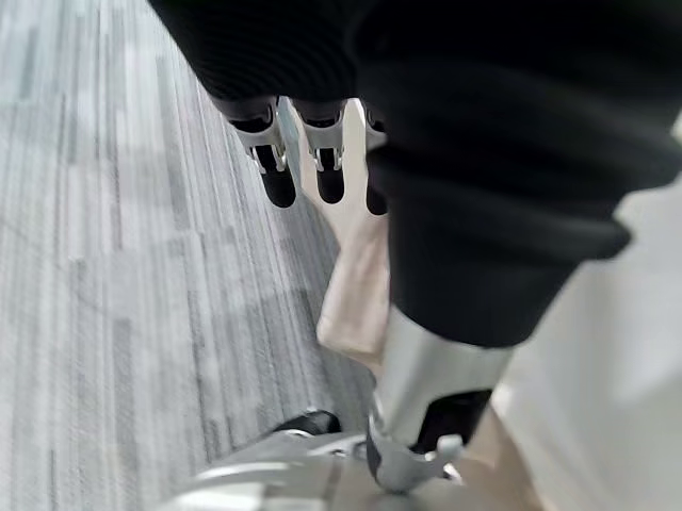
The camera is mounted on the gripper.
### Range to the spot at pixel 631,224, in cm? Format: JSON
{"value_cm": 16.5}

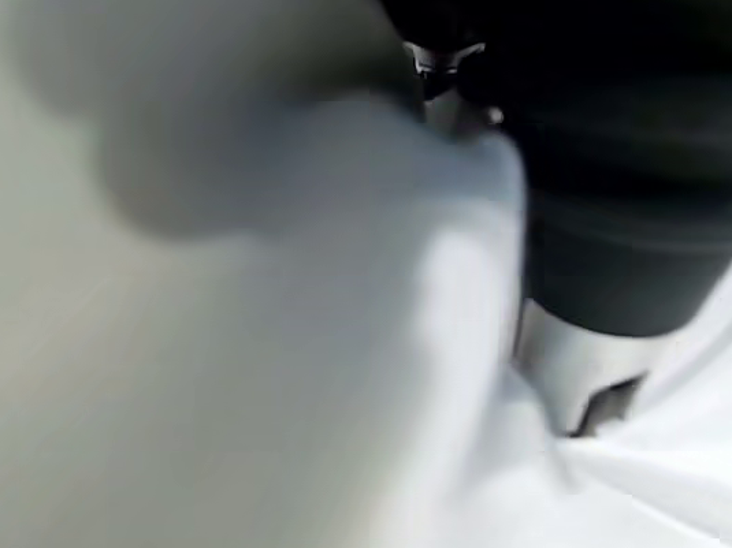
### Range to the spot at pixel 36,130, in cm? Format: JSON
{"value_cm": 6.4}

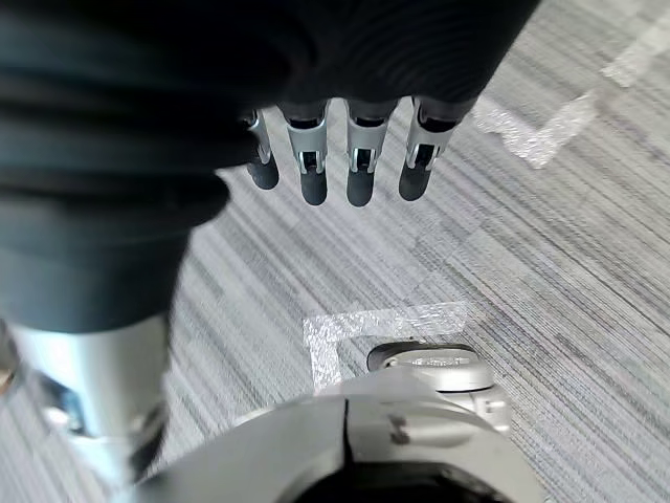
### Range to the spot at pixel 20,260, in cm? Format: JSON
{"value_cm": 8.0}

